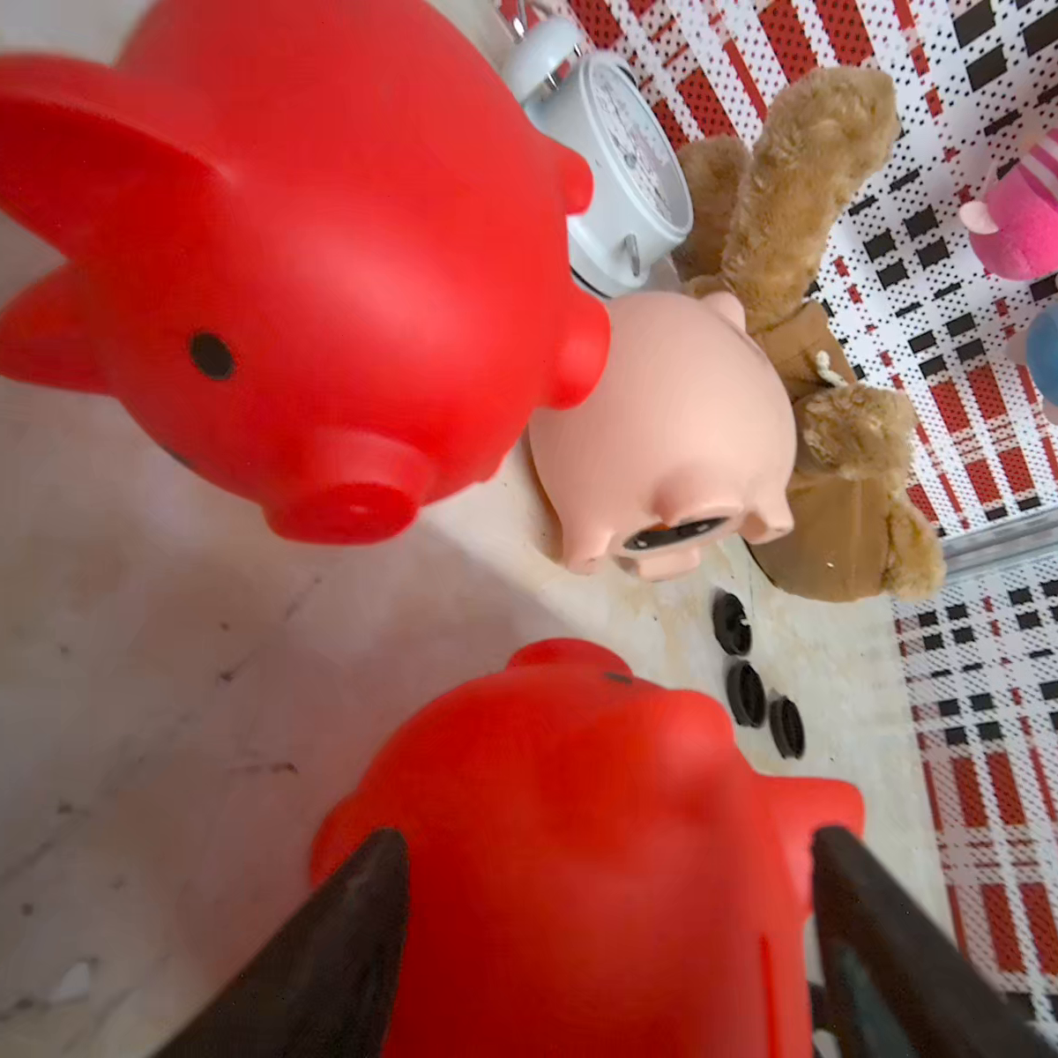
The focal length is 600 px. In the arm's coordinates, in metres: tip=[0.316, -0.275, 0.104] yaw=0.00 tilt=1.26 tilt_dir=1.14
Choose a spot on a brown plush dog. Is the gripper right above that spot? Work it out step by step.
Brown plush dog: pixel (770, 200)
Going straight down, the gripper lands at: (304, 884)
Offset right in the picture ≈ 0.111 m
Offset up in the picture ≈ 0.299 m
Picture right, in the arm's axes = (cos(yaw), sin(yaw)) = (cos(0.00), sin(0.00)) = (1.000, 0.000)
Picture up, in the arm's axes = (-sin(yaw), cos(yaw)) = (0.000, 1.000)
Move = offset right * picture right + offset up * picture up = 0.111 * (1.000, 0.000) + 0.299 * (0.000, 1.000) = (0.111, 0.299) m
New position = tip + move = (0.316, -0.275) + (0.111, 0.299) = (0.427, 0.024) m
Distance to move = sqrt(0.111^2 + 0.299^2) = 0.319 m
Lined up (within 0.02 m)? 0.319 >= 0.02, so no
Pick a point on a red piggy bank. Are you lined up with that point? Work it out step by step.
Red piggy bank: pixel (300, 196)
Going straight down, the gripper lands at: (304, 884)
Offset right in the picture ≈ -0.073 m
Offset up in the picture ≈ 0.085 m
Picture right, in the arm's axes = (cos(yaw), sin(yaw)) = (cos(0.00), sin(0.00)) = (1.000, 0.000)
Picture up, in the arm's axes = (-sin(yaw), cos(yaw)) = (0.000, 1.000)
Move = offset right * picture right + offset up * picture up = -0.073 * (1.000, 0.000) + 0.085 * (0.000, 1.000) = (-0.073, 0.085) m
New position = tip + move = (0.316, -0.275) + (-0.073, 0.085) = (0.243, -0.190) m
Distance to move = sqrt((-0.073)^2 + 0.085^2) = 0.112 m
Lined up (within 0.02 m)? 0.112 >= 0.02, so no
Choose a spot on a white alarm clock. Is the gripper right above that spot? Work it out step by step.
White alarm clock: pixel (588, 112)
Going straight down, the gripper lands at: (304, 884)
Offset right in the picture ≈ 0.028 m
Offset up in the picture ≈ 0.322 m
Picture right, in the arm's axes = (cos(yaw), sin(yaw)) = (cos(0.00), sin(0.00)) = (1.000, 0.000)
Picture up, in the arm's axes = (-sin(yaw), cos(yaw)) = (0.000, 1.000)
Move = offset right * picture right + offset up * picture up = 0.028 * (1.000, 0.000) + 0.322 * (0.000, 1.000) = (0.028, 0.322) m
New position = tip + move = (0.316, -0.275) + (0.028, 0.322) = (0.344, 0.047) m
Distance to move = sqrt(0.028^2 + 0.322^2) = 0.323 m
Lined up (within 0.02 m)? 0.323 >= 0.02, so no
